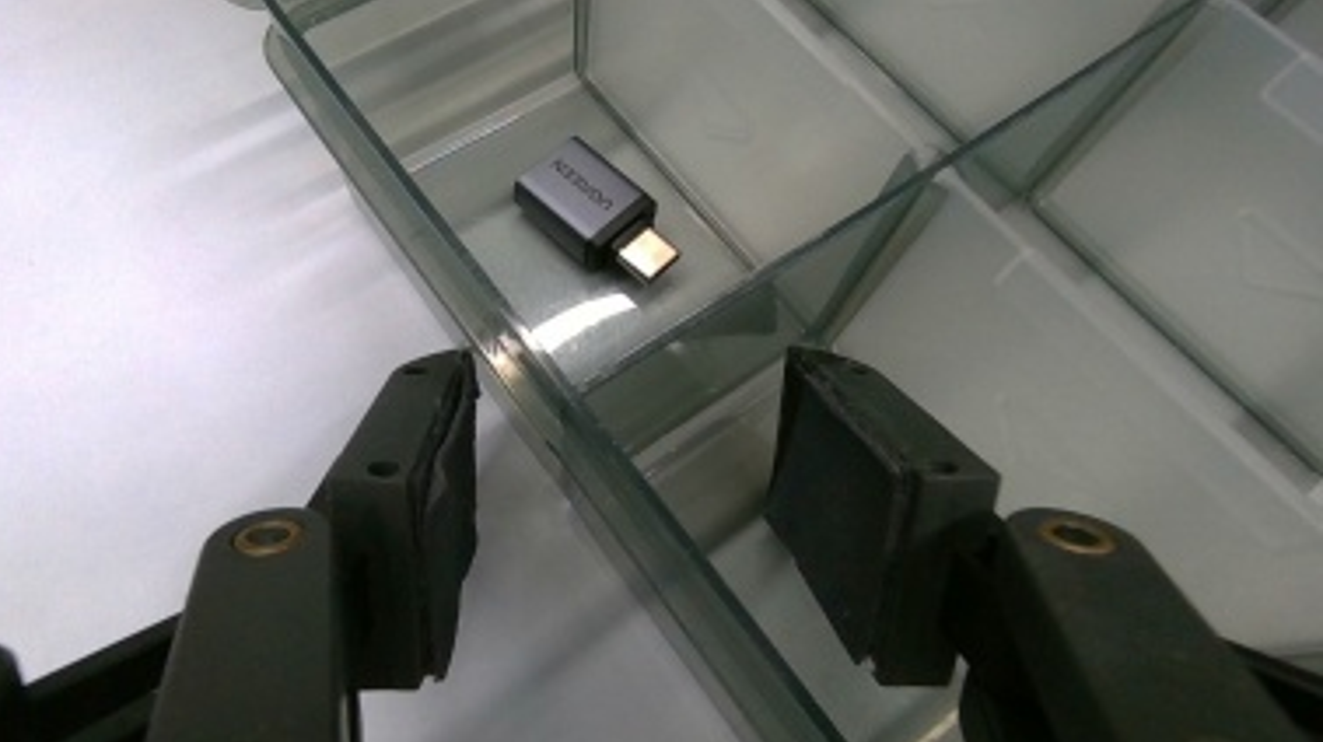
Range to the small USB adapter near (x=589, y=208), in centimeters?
The camera is 11.8 centimeters from the small USB adapter near (x=589, y=208).

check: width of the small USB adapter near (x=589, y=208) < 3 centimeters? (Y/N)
Y

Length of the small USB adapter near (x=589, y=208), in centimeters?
I'd put the small USB adapter near (x=589, y=208) at 2.6 centimeters.

